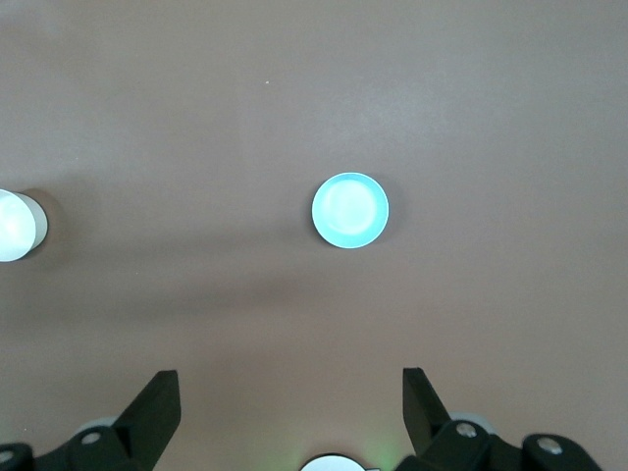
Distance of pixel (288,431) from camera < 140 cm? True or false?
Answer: true
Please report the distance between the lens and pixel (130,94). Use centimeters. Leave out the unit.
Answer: 61.0
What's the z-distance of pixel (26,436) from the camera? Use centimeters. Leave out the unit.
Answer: 73.9
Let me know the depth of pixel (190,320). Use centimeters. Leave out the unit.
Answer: 68.3
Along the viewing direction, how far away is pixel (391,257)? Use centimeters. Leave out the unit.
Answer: 65.0
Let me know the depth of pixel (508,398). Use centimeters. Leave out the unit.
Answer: 69.3
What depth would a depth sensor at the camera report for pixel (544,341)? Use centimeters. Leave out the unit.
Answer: 67.0
